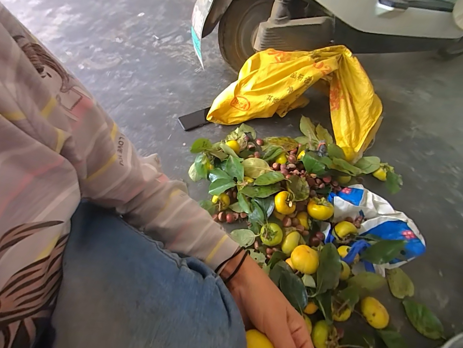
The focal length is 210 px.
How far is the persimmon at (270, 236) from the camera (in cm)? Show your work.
Endpoints: (271, 222), (271, 246)
Real span ≈ 6.8 cm
Span in pixels = 246 − 222 = 24 px
Depth = focal length × real span ÷ span in pixels = 210 × 6.8 ÷ 24 = 59.5 cm
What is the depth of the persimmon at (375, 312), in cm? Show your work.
Endpoints: (364, 297), (385, 327)
Real span ≈ 9.4 cm
Span in pixels = √((385 − 364)² + (327 − 297)²) = 37 px
Depth = focal length × real span ÷ span in pixels = 210 × 9.4 ÷ 37 = 53.4 cm
